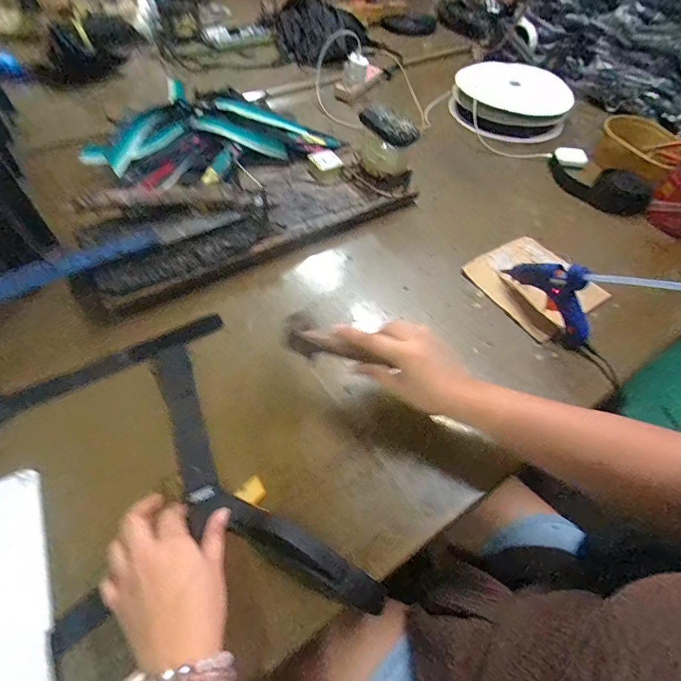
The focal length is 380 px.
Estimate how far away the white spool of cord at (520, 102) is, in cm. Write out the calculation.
Edges: (452, 90), (572, 109)
True span ≈ 26.6 cm
Span in the image = sqrt((572 - 452)^2 + (109 - 90)^2) = 121 px
Depth = focal length * true span / span in the image = 380 * 26.6 / 121 = 83.5 cm
